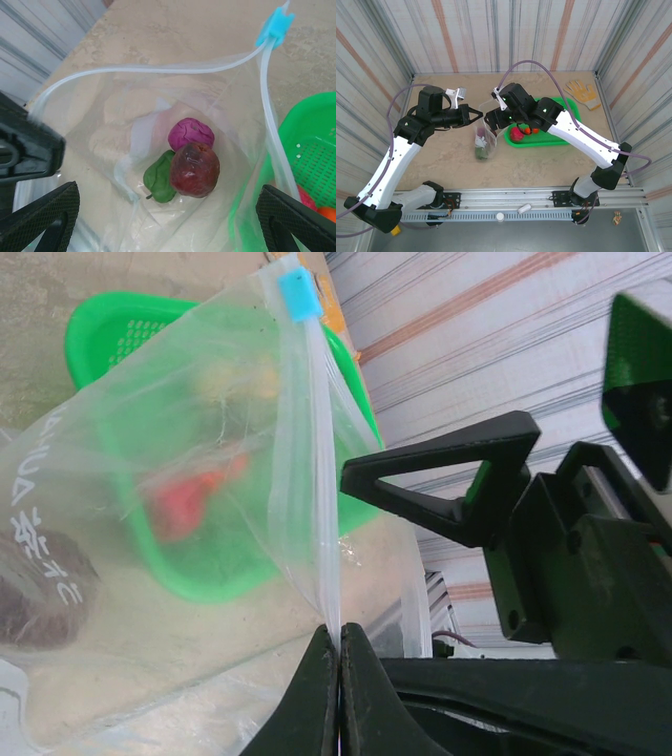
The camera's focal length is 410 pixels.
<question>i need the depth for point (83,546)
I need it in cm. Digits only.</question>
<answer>33.3</answer>
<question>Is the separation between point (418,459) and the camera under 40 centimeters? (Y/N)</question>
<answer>Y.</answer>
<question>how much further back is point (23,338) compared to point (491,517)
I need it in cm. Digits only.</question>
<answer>17.5</answer>
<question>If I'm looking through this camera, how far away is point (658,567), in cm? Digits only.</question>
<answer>11.0</answer>
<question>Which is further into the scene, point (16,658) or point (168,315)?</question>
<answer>point (168,315)</answer>
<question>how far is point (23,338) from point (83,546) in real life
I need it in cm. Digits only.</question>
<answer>19.2</answer>
